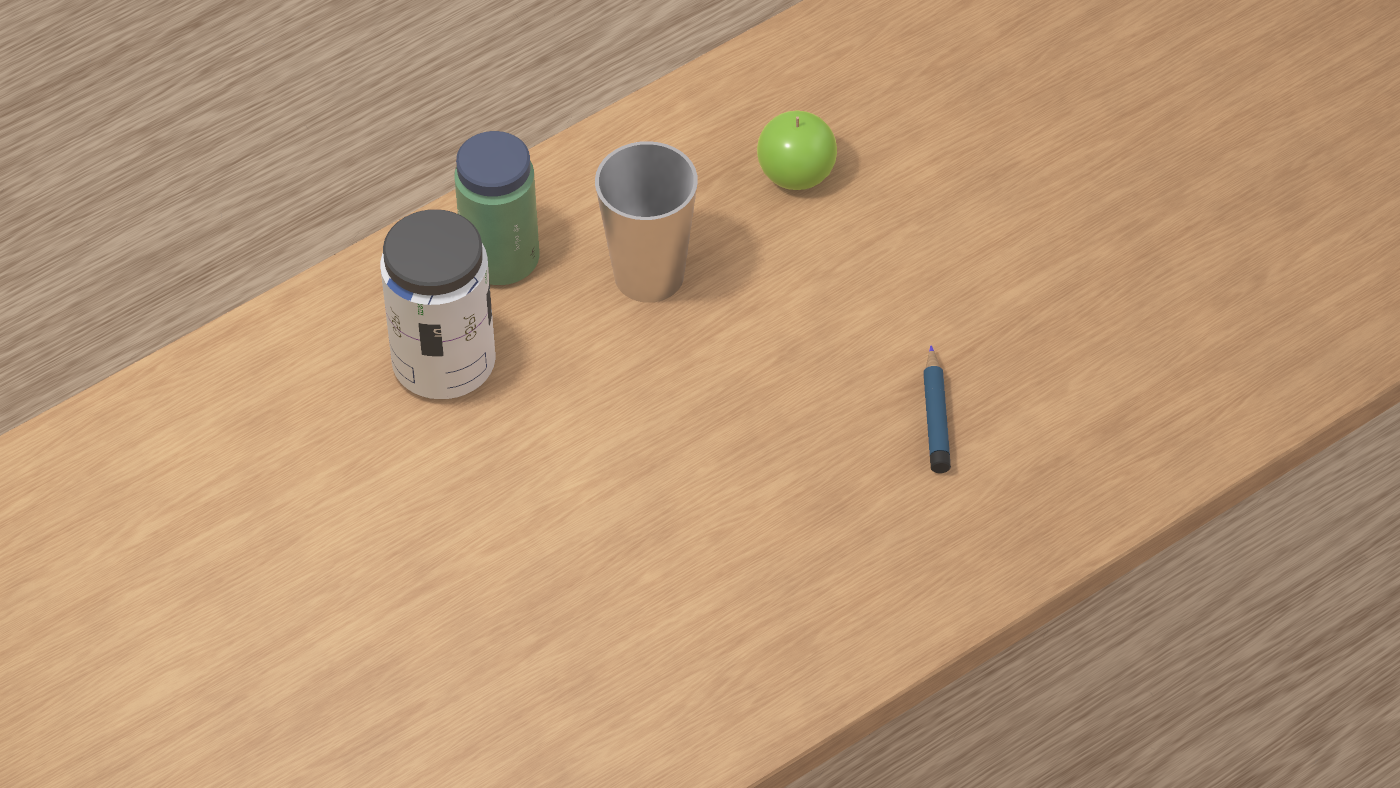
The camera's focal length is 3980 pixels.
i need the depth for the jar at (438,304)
Roughly 2.93 m.
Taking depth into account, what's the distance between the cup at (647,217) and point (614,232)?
Roughly 0.04 m.
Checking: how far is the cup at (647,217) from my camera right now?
Roughly 2.98 m.
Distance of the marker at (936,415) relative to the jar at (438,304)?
Roughly 0.39 m.
